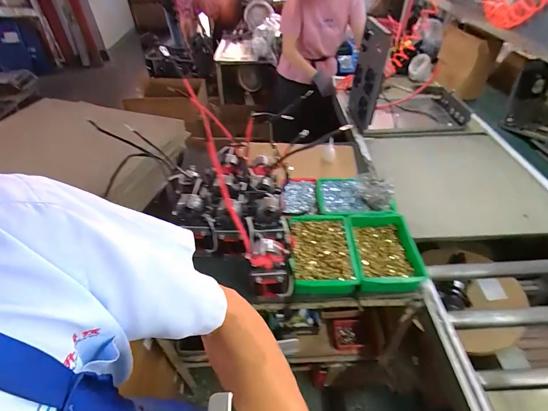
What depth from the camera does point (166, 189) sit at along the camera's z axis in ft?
2.913

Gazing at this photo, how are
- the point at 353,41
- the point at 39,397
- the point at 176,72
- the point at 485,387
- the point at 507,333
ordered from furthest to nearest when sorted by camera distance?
the point at 176,72 > the point at 353,41 > the point at 507,333 > the point at 485,387 > the point at 39,397

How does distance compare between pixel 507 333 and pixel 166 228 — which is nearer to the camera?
pixel 166 228

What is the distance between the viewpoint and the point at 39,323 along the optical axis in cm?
18.3

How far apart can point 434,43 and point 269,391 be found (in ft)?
9.336

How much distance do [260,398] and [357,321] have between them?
0.895m

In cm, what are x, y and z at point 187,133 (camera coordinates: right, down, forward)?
(-36.4, -30.5, 125.4)

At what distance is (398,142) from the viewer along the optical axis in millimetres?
1515

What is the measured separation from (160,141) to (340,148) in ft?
2.470

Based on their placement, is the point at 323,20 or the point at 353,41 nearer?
the point at 323,20

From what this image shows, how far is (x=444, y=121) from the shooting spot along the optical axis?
5.187 ft

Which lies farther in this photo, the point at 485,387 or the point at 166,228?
the point at 485,387

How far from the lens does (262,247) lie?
0.684 meters

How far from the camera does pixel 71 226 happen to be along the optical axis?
0.211 m

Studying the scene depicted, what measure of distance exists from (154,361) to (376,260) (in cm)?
77.8

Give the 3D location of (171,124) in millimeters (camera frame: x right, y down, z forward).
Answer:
(-407, -322, 1181)

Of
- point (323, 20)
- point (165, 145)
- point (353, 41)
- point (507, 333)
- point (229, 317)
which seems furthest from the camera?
point (353, 41)

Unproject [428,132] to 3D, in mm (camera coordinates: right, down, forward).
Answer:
(805, -382, 1553)

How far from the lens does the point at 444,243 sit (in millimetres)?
1176

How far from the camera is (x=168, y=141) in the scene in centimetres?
122.6

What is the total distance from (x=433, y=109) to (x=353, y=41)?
757mm

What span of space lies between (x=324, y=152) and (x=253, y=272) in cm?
67.9

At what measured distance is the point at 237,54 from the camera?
2004 mm
